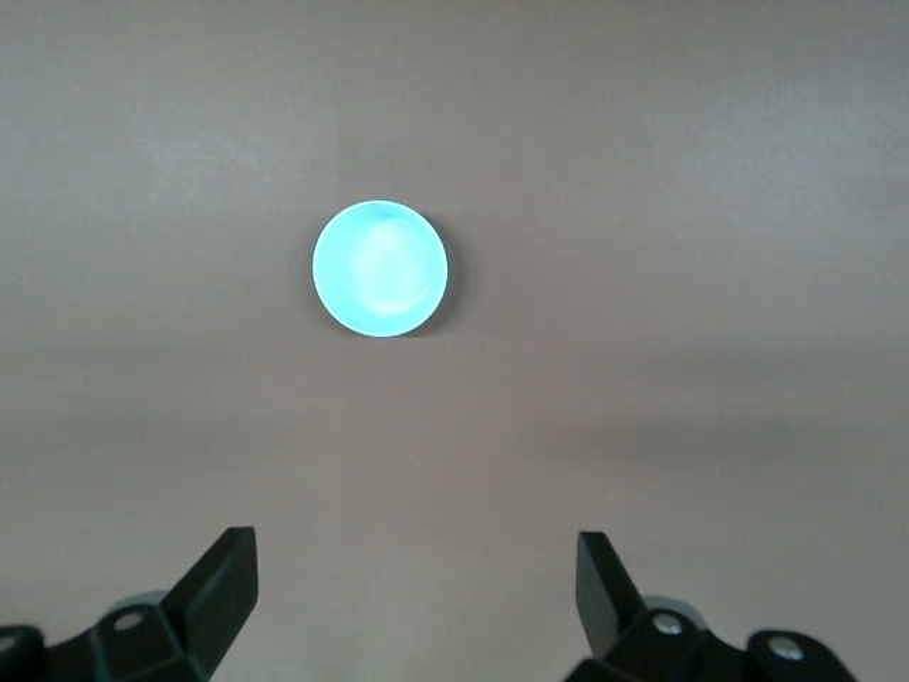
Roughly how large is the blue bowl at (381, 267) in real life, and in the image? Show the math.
Actual span ≈ 12.2 cm
Edge pixels: (380, 201), (380, 337)
Apparent span = 337 - 201 = 136 px
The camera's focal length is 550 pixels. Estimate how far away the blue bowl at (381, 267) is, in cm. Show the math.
Depth = focal length · actual span / apparent span = 550 · 12.2 / 136 = 49.3 cm
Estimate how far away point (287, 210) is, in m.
0.520
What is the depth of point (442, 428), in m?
0.559
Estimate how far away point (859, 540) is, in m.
0.567
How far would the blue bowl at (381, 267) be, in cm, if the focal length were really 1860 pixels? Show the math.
Depth = focal length · actual span / apparent span = 1860 · 12.2 / 136 = 166.9 cm
